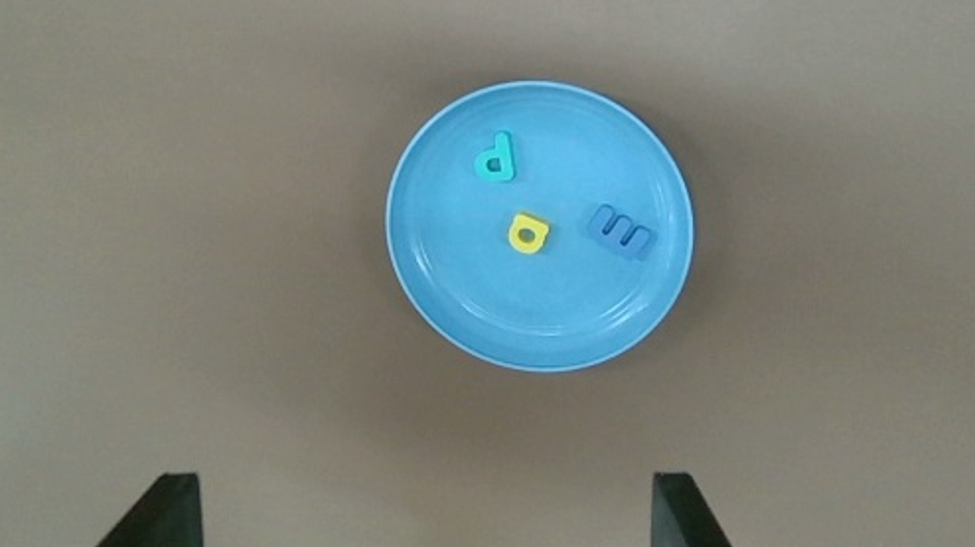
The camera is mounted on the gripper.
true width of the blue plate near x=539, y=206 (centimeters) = 19.5
